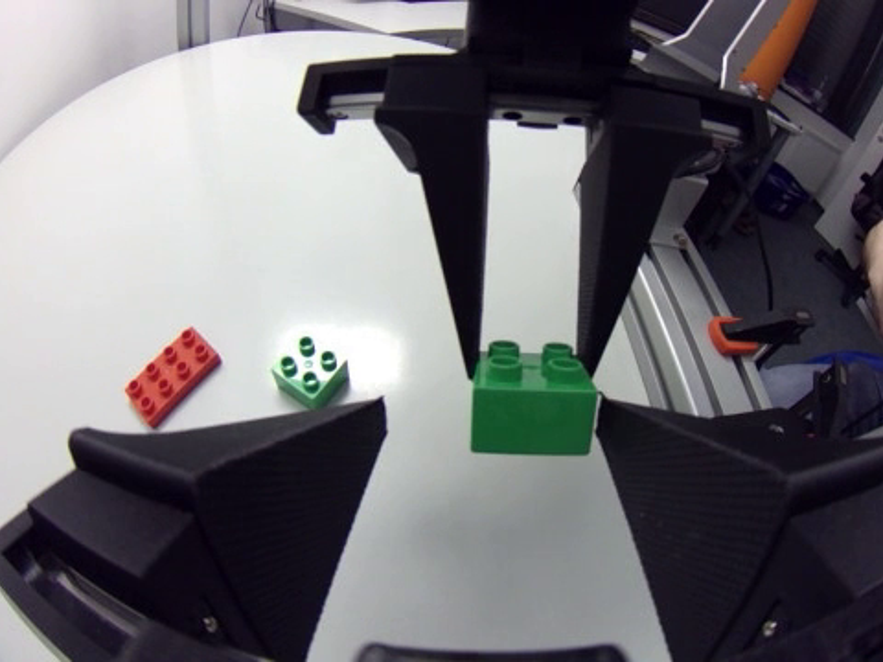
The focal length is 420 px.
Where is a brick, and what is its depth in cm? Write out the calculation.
Pixel: (530, 398)
Edges: (473, 396), (596, 401)
Span in pixels = √((596 - 473)² + (401 - 396)²) = 123 px
Physical span ≈ 3.0 cm
Distance from the camera = focal length · physical span / span in pixels = 420 · 3.0 / 123 = 10.2 cm
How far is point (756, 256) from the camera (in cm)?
176.6
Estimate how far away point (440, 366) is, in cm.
25.0
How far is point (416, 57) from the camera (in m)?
0.108
